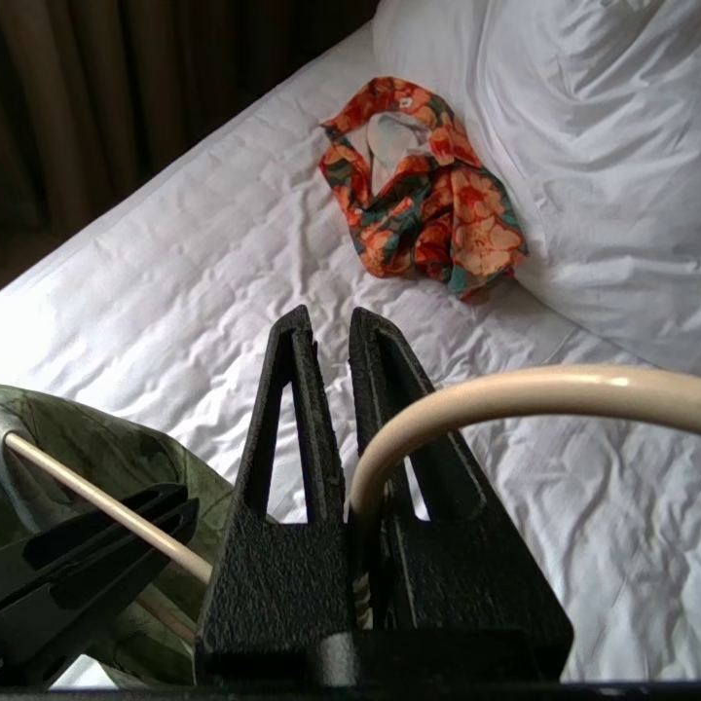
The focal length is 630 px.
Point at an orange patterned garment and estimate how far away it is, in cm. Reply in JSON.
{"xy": [433, 222], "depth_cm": 92.1}
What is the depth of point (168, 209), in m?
1.025
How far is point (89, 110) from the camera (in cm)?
163.7
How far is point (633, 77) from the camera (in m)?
0.808
